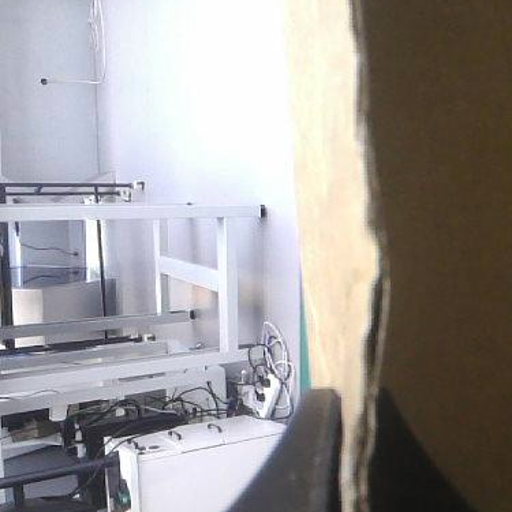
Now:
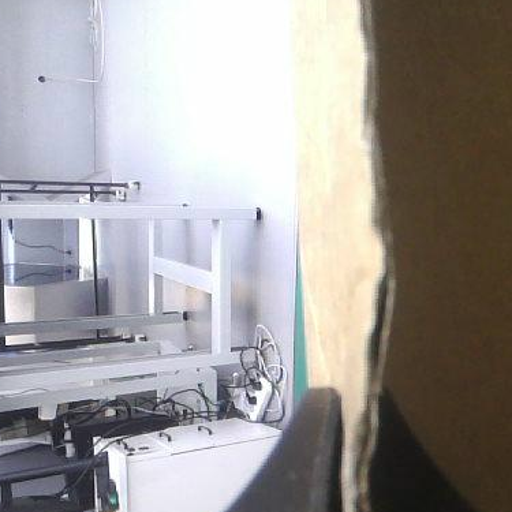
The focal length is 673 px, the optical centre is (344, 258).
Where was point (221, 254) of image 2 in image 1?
[227, 252]
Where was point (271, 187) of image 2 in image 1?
[275, 184]
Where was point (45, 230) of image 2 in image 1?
[51, 231]
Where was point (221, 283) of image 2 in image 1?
[228, 281]
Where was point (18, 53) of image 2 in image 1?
[20, 56]
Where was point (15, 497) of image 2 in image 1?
[28, 498]
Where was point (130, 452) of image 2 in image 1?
[141, 451]
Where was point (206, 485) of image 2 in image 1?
[217, 482]
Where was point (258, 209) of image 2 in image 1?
[263, 206]
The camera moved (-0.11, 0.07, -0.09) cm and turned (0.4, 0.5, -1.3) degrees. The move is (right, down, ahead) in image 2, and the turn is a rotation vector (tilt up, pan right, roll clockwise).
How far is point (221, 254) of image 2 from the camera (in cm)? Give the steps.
In image 1: (227, 252)
Lens distortion: small
Corrected for the turn = (227, 252) rotated by (-0.4, -0.5, 1.3) degrees = (221, 254)
Disparity in x = 221 - 221 = 0 px, too small to triangulate
Depth: about 343.0 cm
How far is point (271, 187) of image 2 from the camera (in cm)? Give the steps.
In image 1: (275, 184)
Lens distortion: small
Corrected for the turn = (275, 184) rotated by (-0.4, -0.5, 1.3) degrees = (271, 187)
Disparity in x = 271 - 271 = 0 px, too small to triangulate
Depth: about 300.7 cm
